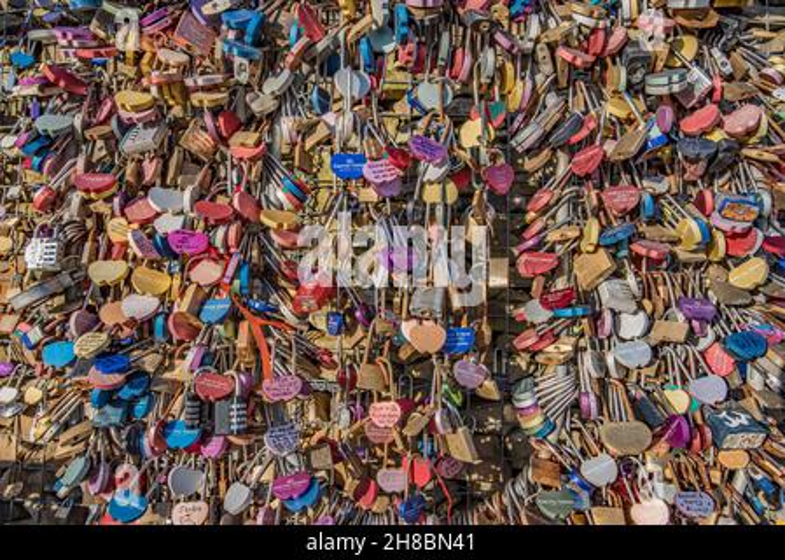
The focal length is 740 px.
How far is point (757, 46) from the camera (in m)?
1.096
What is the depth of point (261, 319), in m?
1.042
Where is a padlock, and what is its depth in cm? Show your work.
Position in the image: (44, 251)
Opposite edges: (42, 270), (44, 226)
Span in the image = √((44 - 42)² + (270 - 226)²) = 44 px
Real span ≈ 6.2 cm
Distance from the camera = focal length · real span / span in the image = 740 · 6.2 / 44 = 104.3 cm
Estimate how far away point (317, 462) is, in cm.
102.2
